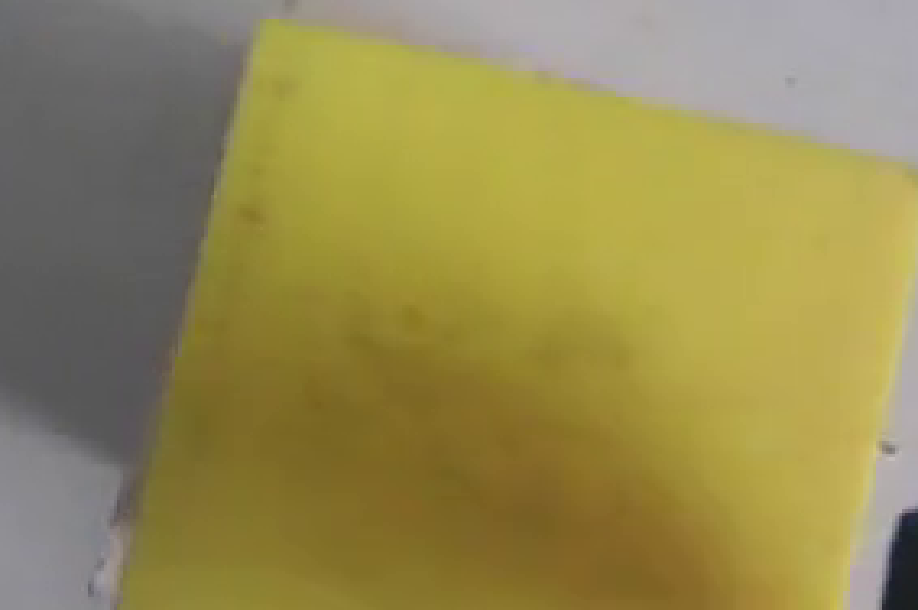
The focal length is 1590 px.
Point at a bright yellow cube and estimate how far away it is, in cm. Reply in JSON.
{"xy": [507, 472], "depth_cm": 13.7}
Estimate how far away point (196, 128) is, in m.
0.28
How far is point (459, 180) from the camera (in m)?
0.14
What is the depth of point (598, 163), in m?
0.14
